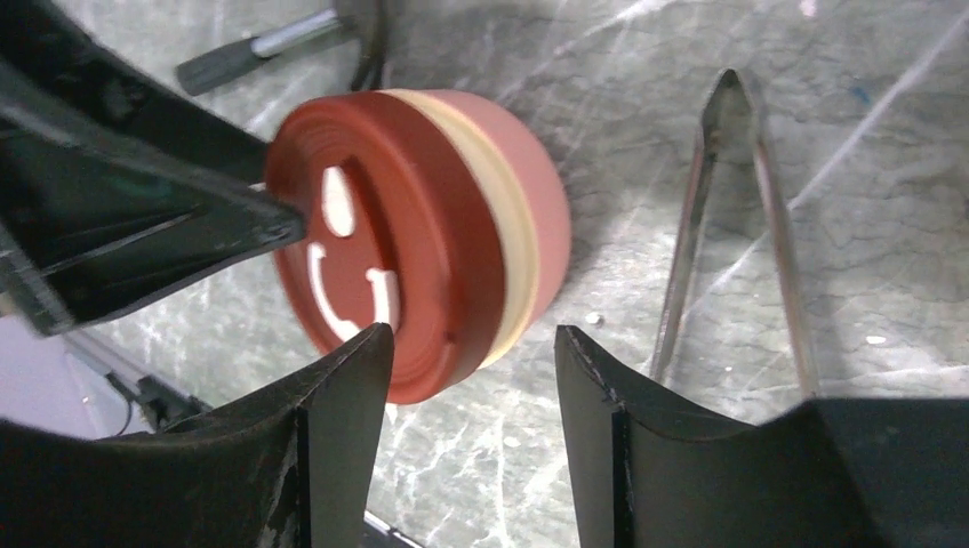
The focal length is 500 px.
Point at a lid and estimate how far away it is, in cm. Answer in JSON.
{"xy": [394, 263], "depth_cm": 16.6}
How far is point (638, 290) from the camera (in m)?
0.201
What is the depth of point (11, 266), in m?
0.139
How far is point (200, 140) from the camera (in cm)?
20.6
